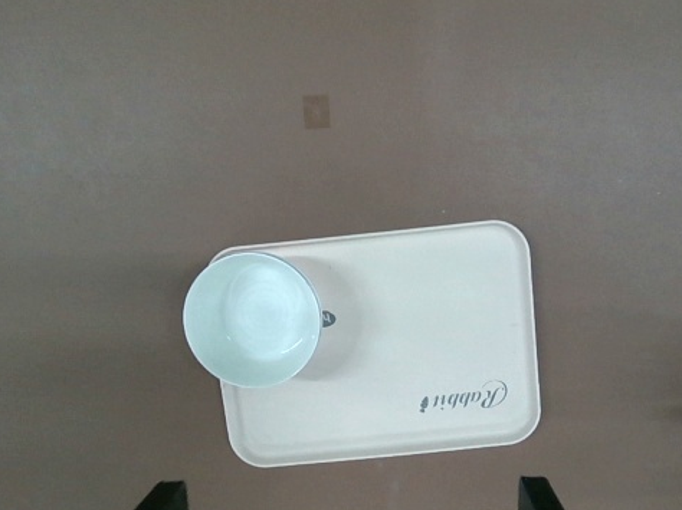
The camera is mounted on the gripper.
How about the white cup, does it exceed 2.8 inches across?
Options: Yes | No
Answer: Yes
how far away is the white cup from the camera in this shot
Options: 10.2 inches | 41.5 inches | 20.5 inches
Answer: 20.5 inches
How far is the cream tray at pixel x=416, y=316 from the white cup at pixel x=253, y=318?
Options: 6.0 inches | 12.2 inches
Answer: 6.0 inches
